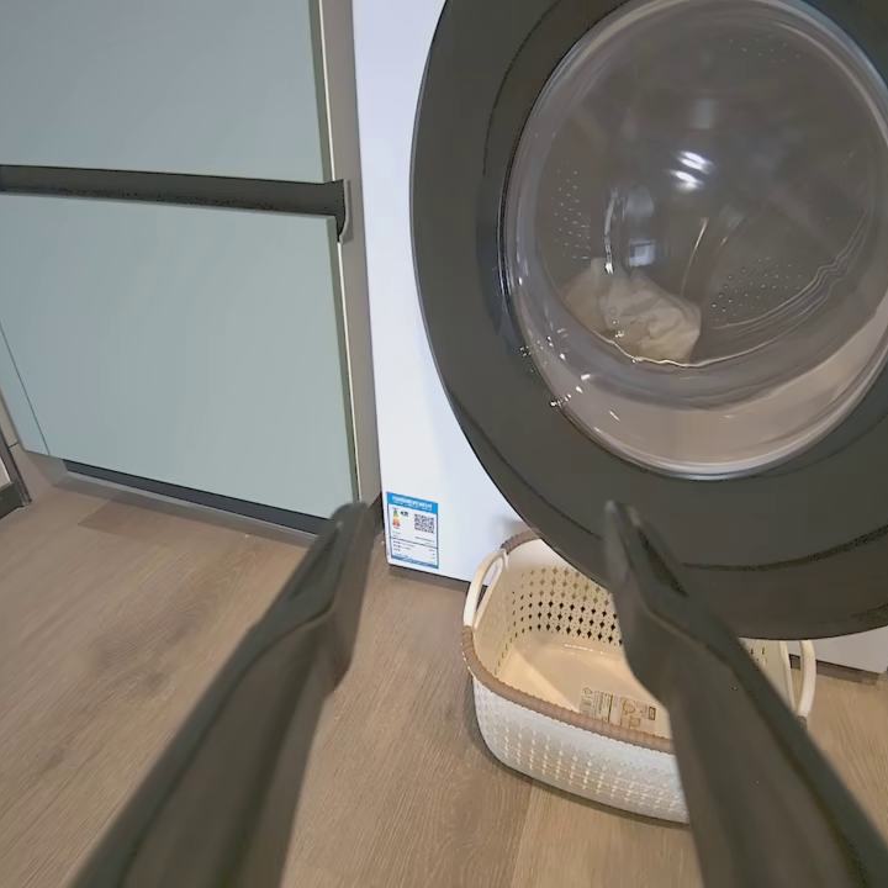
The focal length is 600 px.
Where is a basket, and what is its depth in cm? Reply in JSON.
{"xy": [571, 719], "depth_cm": 46.5}
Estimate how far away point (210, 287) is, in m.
0.649
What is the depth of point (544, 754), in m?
0.522
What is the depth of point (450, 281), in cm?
53.1
